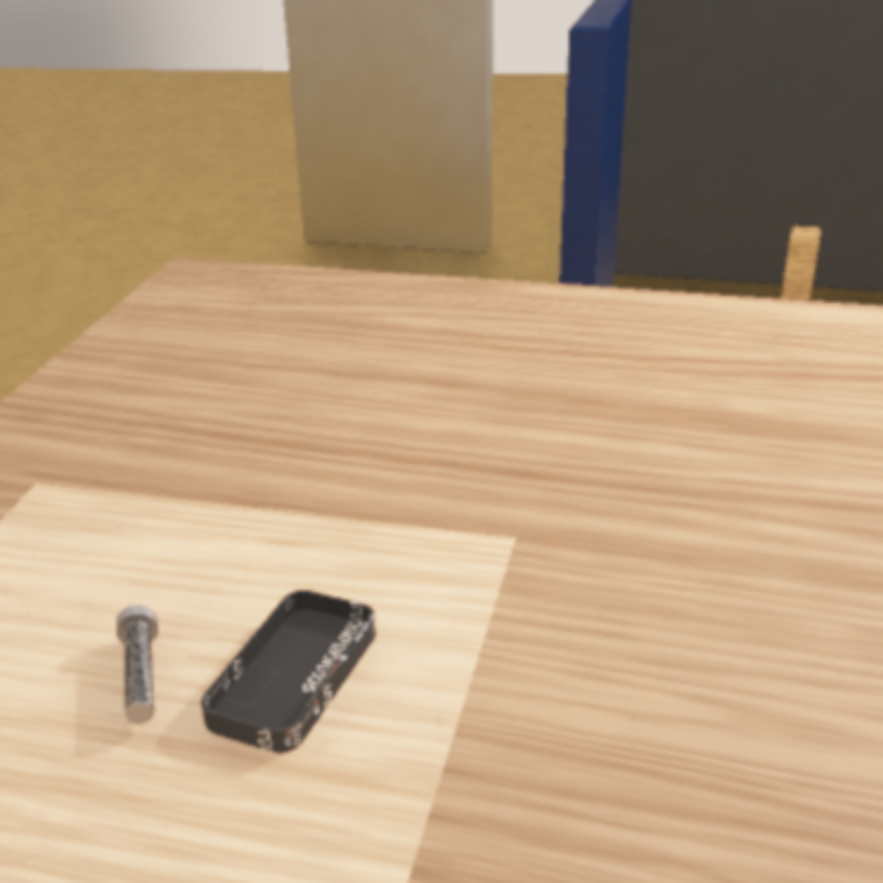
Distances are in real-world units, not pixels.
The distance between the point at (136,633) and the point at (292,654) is 0.09 meters.
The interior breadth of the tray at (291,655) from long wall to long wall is 0.05 meters.
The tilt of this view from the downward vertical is 60°.
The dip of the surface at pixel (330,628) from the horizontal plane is 1°.
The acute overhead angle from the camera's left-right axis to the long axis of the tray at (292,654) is 68°.
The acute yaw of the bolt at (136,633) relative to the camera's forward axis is 13°.
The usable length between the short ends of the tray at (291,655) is 0.11 meters.
